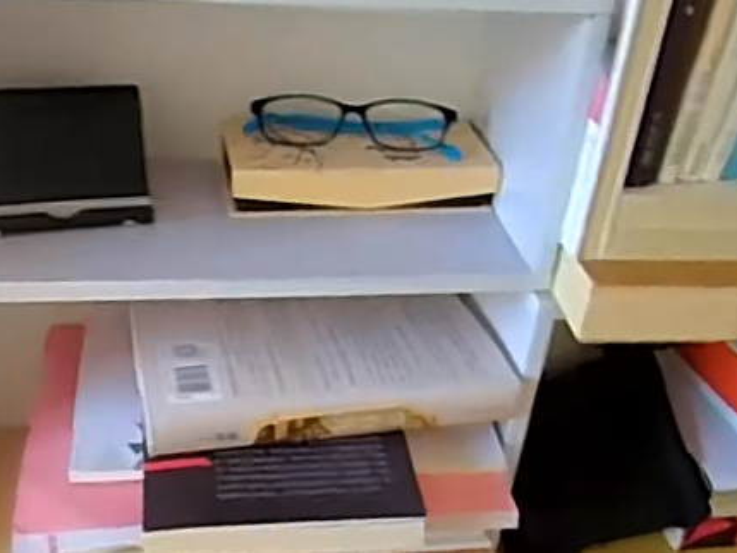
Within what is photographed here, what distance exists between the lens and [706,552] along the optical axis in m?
0.71

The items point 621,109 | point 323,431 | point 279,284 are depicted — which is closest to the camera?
point 621,109

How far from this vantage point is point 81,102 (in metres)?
0.56

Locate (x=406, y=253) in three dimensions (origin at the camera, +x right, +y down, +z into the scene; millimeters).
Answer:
(24, -15, 639)

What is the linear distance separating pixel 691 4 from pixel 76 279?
359 millimetres

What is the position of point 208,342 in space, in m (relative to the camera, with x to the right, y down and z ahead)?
(-0.095, 0.040, 0.593)

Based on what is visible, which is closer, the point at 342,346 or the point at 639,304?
the point at 639,304

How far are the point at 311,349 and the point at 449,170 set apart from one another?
0.14 m

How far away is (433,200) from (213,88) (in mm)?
152

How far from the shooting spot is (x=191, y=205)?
595 millimetres

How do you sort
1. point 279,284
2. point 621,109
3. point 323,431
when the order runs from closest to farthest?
point 621,109, point 323,431, point 279,284

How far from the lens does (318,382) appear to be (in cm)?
57.6

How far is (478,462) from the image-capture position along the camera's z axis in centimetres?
62.1

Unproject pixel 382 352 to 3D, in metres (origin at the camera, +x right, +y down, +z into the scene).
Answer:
(0.008, 0.046, 0.604)

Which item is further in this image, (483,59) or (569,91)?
(483,59)

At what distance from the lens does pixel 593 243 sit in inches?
21.14

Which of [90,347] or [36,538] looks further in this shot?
[90,347]

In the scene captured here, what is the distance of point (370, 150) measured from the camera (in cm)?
61.7

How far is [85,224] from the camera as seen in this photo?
0.56 meters

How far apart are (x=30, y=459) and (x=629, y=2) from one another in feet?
1.35

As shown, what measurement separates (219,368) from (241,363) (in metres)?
0.01

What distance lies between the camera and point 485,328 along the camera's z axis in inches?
25.21

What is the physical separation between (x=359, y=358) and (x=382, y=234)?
0.08m
